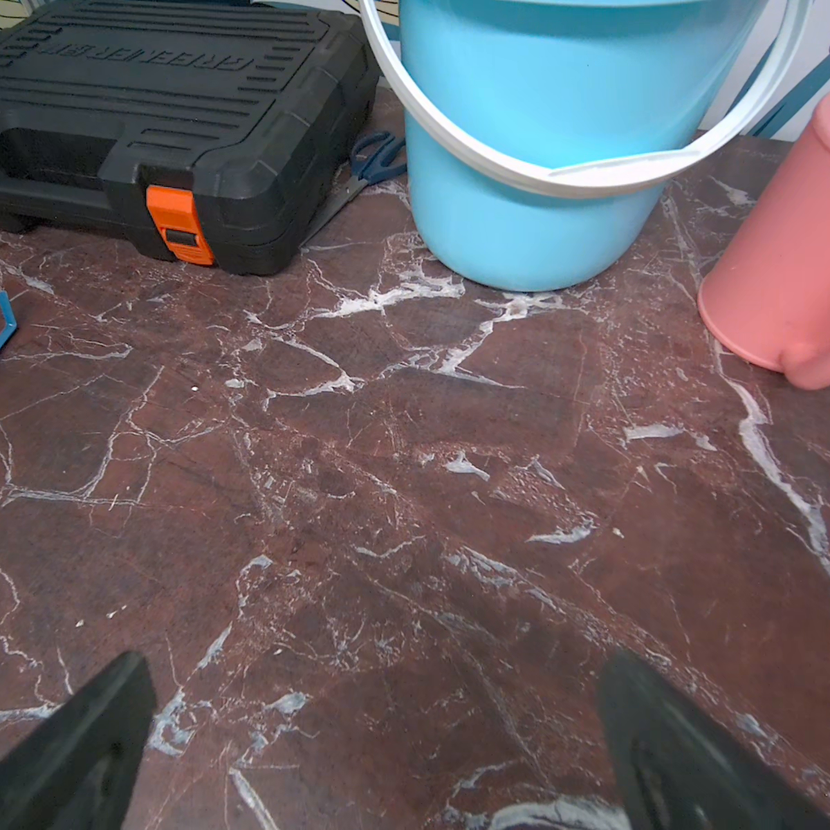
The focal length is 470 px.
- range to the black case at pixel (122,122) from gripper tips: 16 inches.
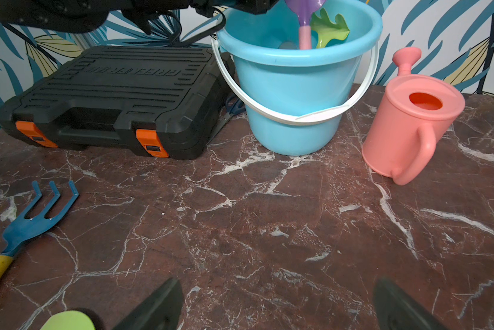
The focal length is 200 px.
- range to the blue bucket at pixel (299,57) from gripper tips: 8 inches.
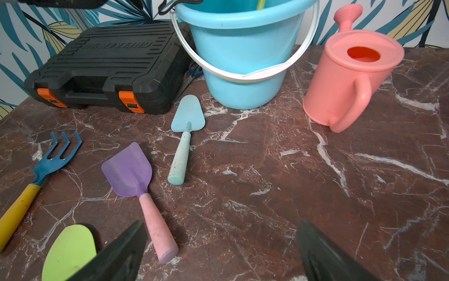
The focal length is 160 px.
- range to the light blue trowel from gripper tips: 11 inches.
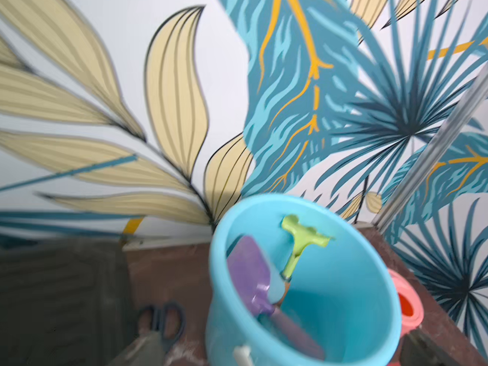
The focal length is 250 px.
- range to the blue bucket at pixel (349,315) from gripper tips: 11 inches.
